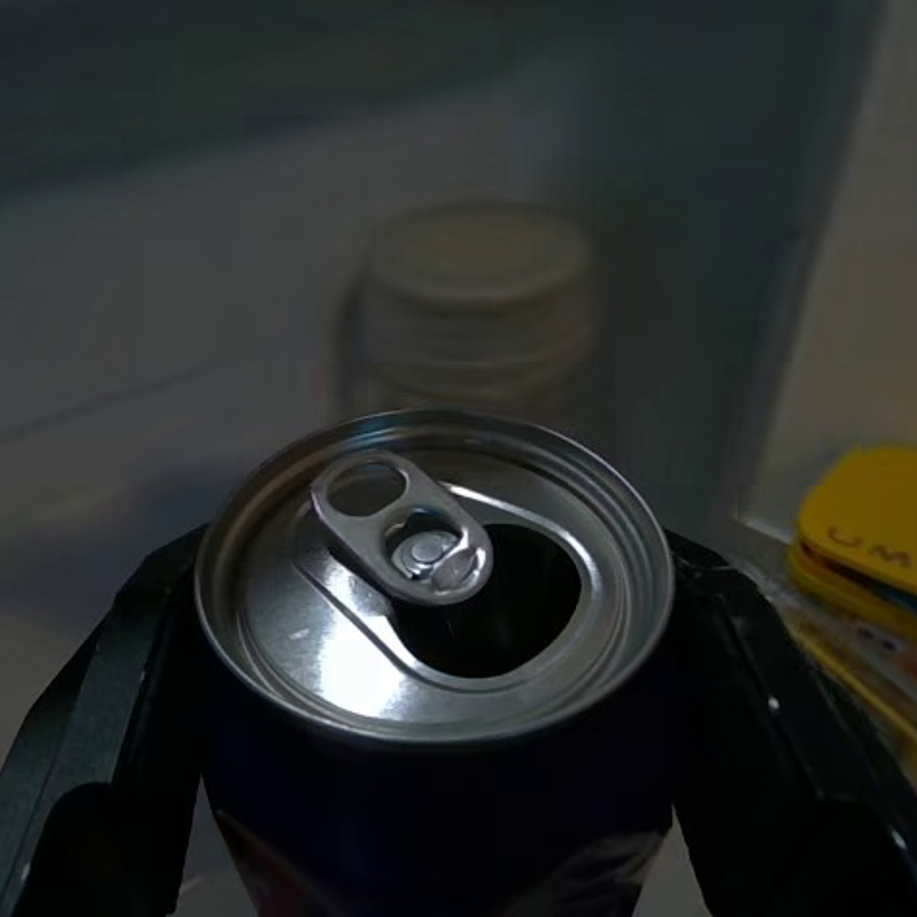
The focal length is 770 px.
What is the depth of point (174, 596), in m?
0.077
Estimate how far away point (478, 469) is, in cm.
8.7
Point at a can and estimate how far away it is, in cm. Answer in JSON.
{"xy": [426, 627], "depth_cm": 7.6}
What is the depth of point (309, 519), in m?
0.085
